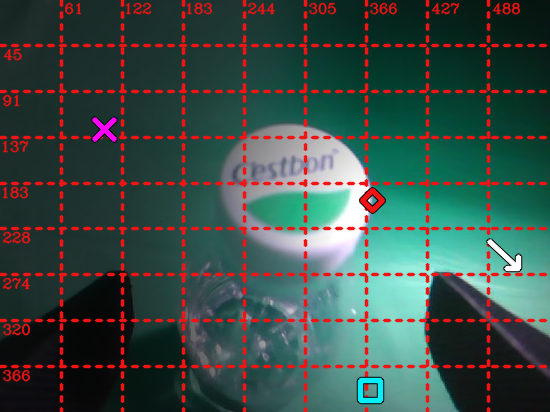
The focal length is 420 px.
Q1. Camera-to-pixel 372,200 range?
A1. approx. 0.307 m

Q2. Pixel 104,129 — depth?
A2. approx. 0.313 m

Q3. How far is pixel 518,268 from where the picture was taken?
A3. approx. 0.290 m

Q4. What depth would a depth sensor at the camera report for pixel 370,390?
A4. approx. 0.236 m

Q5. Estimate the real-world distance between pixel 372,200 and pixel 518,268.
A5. approx. 0.107 m

